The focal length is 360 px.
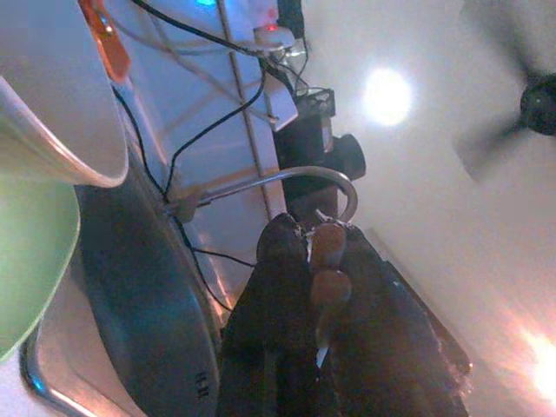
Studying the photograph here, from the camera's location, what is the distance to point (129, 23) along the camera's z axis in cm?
43.6

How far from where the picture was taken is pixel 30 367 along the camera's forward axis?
0.144 meters

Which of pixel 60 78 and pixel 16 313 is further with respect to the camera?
pixel 60 78

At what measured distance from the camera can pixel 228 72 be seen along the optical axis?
50.8 centimetres

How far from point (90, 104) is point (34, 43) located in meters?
0.032

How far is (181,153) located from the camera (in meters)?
0.565

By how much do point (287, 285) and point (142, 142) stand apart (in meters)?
0.514

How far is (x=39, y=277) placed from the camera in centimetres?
15.1

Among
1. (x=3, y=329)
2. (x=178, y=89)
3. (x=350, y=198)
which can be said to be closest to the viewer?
(x=3, y=329)

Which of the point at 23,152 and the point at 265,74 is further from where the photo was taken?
the point at 265,74

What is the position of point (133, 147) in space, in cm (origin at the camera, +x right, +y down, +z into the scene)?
(-20.7, -8.8, 49.3)

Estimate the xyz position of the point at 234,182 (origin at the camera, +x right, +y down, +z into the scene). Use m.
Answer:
(-0.080, -0.049, 0.622)

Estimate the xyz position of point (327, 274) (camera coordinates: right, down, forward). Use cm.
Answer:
(1.0, 1.4, 7.3)

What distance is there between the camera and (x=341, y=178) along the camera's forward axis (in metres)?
0.600

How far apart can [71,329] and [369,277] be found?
171 millimetres

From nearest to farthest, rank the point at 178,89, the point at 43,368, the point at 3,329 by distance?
the point at 3,329
the point at 43,368
the point at 178,89

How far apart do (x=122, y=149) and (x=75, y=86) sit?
3.5 cm

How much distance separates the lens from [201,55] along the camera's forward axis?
0.484m

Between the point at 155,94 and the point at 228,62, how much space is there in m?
0.116

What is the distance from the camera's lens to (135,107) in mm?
499

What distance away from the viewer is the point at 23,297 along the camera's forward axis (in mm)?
139

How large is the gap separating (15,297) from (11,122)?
0.080 m
